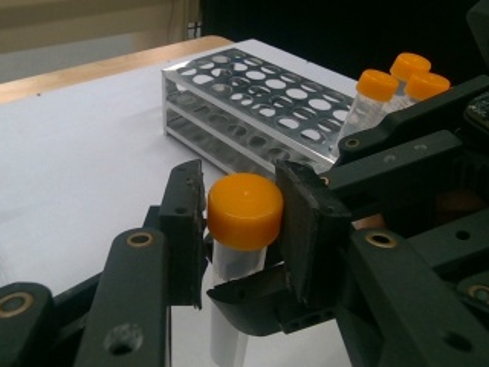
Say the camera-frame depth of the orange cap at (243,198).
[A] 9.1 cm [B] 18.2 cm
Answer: [A] 9.1 cm
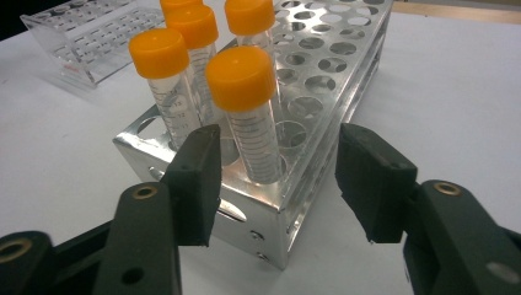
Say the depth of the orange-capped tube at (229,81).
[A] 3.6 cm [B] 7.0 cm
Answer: [B] 7.0 cm
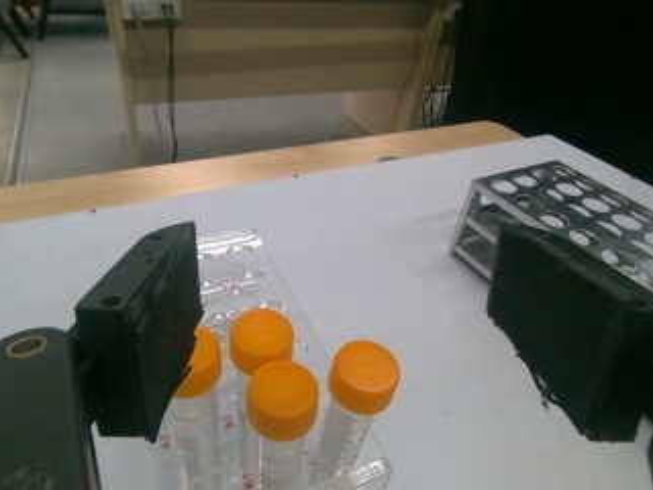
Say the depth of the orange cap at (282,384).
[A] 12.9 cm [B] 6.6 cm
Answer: [A] 12.9 cm
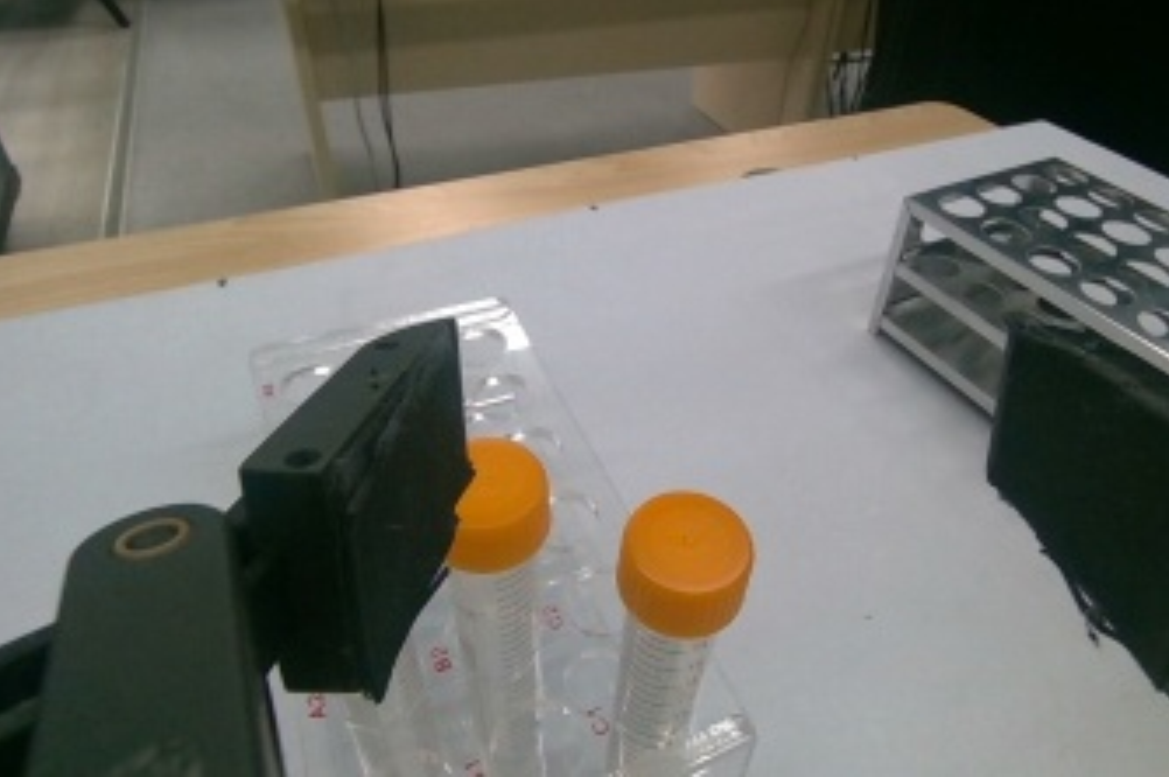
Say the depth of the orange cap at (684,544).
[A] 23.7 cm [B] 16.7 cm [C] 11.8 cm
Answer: [C] 11.8 cm
